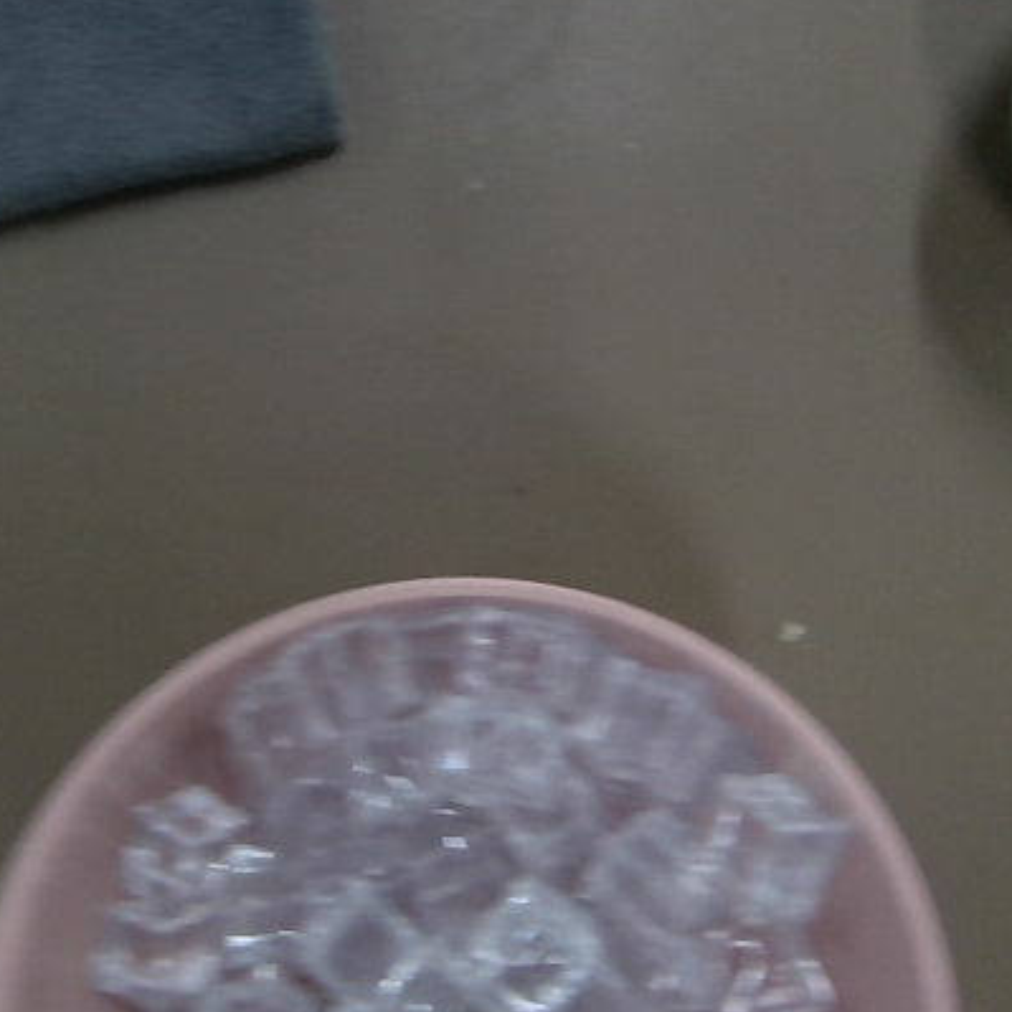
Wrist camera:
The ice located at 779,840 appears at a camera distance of twenty-six centimetres.
